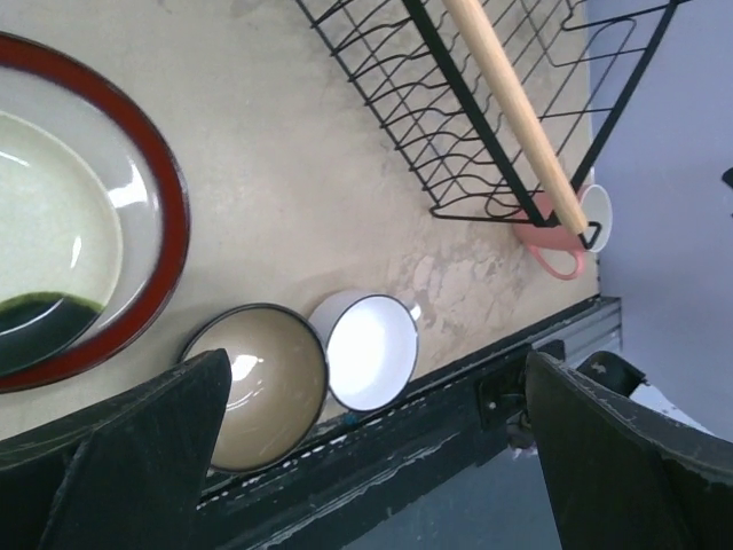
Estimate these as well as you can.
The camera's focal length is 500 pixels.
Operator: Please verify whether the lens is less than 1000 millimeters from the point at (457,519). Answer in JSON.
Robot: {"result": true}
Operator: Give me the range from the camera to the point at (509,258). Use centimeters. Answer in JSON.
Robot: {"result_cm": 64.7}
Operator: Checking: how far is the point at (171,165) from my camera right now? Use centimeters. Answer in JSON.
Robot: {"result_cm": 34.3}
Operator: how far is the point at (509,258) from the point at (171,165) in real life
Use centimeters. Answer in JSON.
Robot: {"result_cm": 44.5}
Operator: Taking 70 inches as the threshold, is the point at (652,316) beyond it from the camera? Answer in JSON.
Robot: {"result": false}
